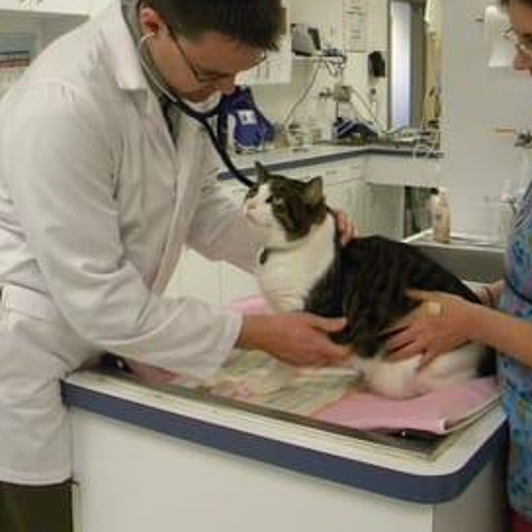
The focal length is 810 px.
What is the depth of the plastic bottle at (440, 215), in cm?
227.3
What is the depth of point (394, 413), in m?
1.124
